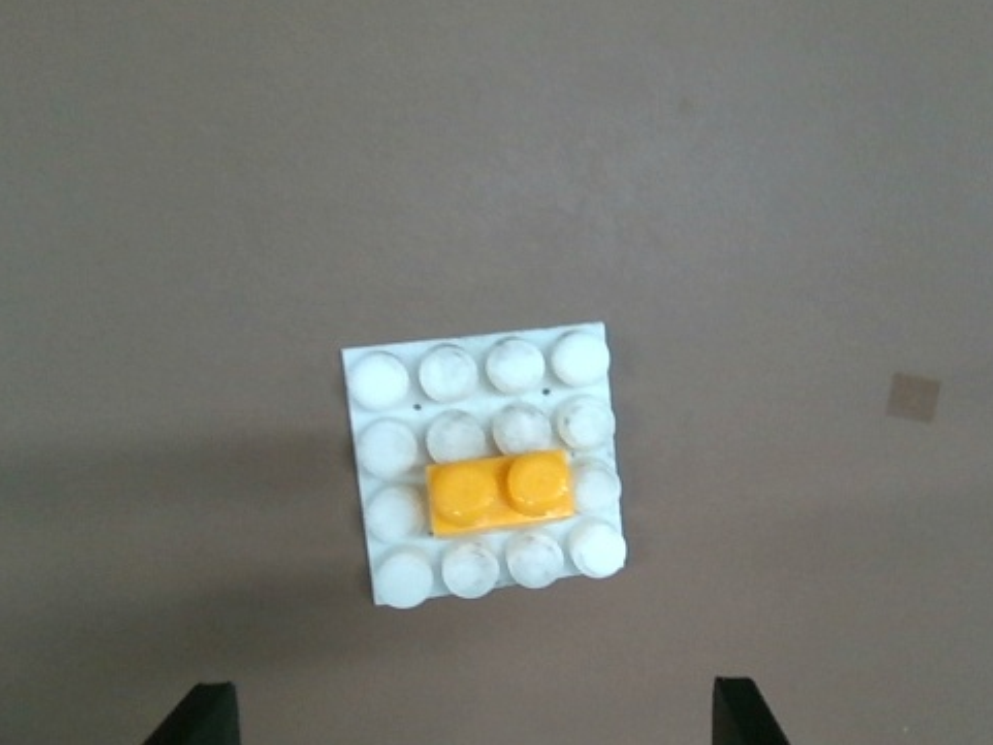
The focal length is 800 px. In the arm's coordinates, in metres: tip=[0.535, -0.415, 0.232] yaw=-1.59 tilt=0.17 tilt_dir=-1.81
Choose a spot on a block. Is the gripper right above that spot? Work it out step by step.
Block: at (490, 405)
Spot straight below the gripper: (437, 492)
Offset right in the image ≈ 0.029 m
Offset up in the image ≈ 0.028 m
Image right, in the arm's axes = (cos(yaw), sin(yaw)) = (cos(-1.59), sin(-1.59)) = (-0.019, -1.000)
Image up, in the arm's axes = (-sin(yaw), cos(yaw)) = (1.000, -0.019)
Move = offset right · image right + offset up · image up = 0.029 · (-0.019, -1.000) + 0.028 · (1.000, -0.019) = (0.027, -0.030) m
New position = tip + move = (0.535, -0.415) + (0.027, -0.030) = (0.562, -0.445) m
Distance to move = √(0.027² + (-0.030)²) = 0.040 m
Lined up (within 0.02 m)? 0.040 ≥ 0.02, so no
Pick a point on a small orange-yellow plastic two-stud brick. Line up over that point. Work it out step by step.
Small orange-yellow plastic two-stud brick: at (494, 492)
Spot straight below the gripper: (437, 492)
Offset right in the image ≈ 0.024 m
Offset up in the image ≈ -0.002 m
Image right, in the arm's axes = (cos(yaw), sin(yaw)) = (cos(-1.59), sin(-1.59)) = (-0.019, -1.000)
Image up, in the arm's axes = (-sin(yaw), cos(yaw)) = (1.000, -0.019)
Move = offset right · image right + offset up · image up = 0.024 · (-0.019, -1.000) + (-0.002) · (1.000, -0.019) = (-0.002, -0.024) m
New position = tip + move = (0.535, -0.415) + (-0.002, -0.024) = (0.533, -0.439) m
Distance to move = √((-0.002)² + (-0.024)²) = 0.024 m
Lined up already (within 0.02 m)? 0.024 ≥ 0.02, so no
